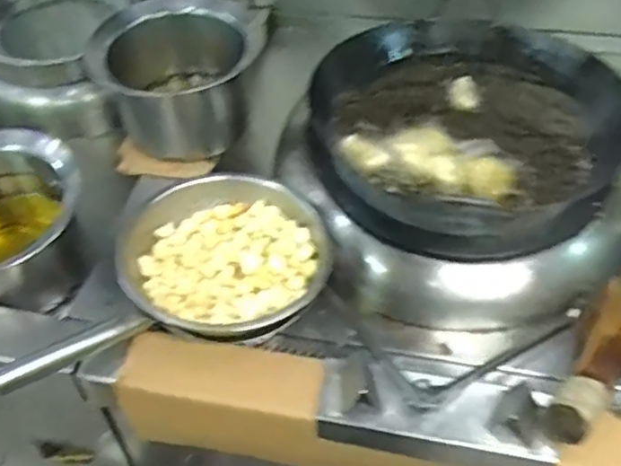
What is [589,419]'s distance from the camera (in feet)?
2.39

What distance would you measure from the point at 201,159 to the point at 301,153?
17.6cm

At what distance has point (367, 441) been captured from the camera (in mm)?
791

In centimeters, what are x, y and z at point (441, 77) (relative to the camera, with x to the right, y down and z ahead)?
(20.5, -24.5, 105.4)

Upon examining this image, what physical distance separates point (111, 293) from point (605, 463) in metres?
0.66

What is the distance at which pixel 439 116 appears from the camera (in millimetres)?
1001

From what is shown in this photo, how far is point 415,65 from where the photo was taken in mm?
1076

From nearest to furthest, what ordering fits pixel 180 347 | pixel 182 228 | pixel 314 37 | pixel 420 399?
1. pixel 420 399
2. pixel 180 347
3. pixel 182 228
4. pixel 314 37

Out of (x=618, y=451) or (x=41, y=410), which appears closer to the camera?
(x=618, y=451)

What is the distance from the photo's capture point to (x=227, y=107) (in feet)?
3.47

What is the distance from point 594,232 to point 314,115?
1.467 ft

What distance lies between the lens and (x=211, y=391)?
32.65 inches

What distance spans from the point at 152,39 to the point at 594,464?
0.92 metres

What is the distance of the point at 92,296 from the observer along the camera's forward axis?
0.94m

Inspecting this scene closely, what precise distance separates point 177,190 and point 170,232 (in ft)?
0.20

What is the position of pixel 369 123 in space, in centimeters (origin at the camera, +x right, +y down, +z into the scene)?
(8.5, -16.2, 98.0)

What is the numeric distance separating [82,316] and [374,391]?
441 millimetres

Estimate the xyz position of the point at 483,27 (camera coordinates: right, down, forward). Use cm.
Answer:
(28.1, -33.8, 110.3)

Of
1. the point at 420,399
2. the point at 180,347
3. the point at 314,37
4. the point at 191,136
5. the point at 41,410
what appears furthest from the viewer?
the point at 41,410

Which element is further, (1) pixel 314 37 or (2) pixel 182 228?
(1) pixel 314 37

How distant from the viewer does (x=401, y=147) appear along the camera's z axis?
925 millimetres

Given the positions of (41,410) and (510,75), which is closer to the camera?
(510,75)

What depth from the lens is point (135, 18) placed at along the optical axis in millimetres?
1100
